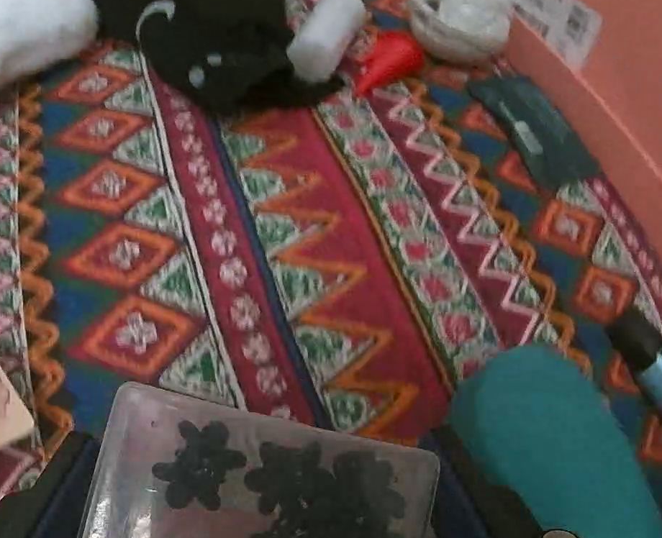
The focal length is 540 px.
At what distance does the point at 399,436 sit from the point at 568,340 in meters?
0.091

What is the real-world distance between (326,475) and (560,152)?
0.252 meters

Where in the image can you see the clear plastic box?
(257, 529)

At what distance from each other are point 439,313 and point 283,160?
9.8 centimetres

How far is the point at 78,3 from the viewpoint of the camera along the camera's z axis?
24.1cm

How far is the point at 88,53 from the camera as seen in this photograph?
0.885 ft

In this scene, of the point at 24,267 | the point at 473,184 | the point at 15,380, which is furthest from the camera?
the point at 473,184

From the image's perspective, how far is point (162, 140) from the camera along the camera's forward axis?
0.241m

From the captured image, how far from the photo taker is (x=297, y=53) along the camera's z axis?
0.260 m

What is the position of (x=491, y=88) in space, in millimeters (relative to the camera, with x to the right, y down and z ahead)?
(96, -106, 297)

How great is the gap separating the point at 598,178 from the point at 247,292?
0.207 metres

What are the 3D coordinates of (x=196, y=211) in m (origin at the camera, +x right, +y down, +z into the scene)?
(-0.057, -0.024, 0.223)

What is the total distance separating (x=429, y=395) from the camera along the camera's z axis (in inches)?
7.73

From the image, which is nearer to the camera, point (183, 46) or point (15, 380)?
point (15, 380)

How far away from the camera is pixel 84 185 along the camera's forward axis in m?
0.221

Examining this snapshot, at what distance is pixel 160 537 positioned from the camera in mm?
77

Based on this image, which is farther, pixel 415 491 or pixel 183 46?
pixel 183 46

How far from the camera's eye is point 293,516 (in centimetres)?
8.3

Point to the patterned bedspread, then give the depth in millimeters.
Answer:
(194, 208), 223 millimeters
